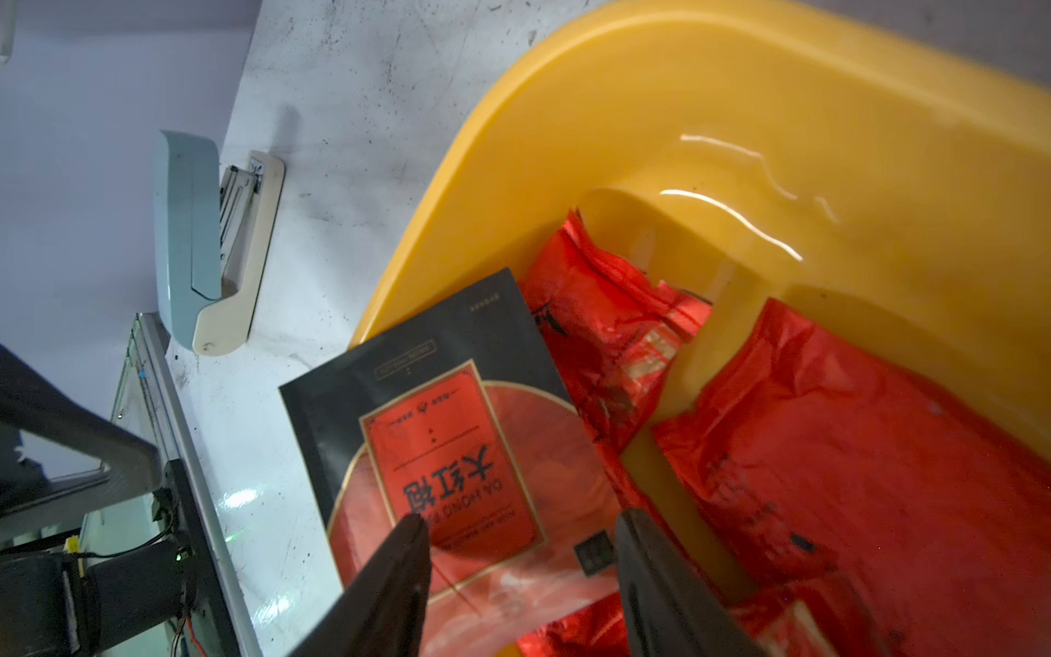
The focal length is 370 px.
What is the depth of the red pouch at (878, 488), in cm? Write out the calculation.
Physical span ≈ 4.3 cm
Edge pixels: (836, 570), (934, 384)
Span in the image = sqrt((934 - 836)^2 + (570 - 384)^2) = 210 px
Distance = focal length * physical span / span in the image = 370 * 4.3 / 210 = 7.6 cm
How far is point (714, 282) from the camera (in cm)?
11.5
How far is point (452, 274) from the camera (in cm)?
11.5
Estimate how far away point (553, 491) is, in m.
0.099
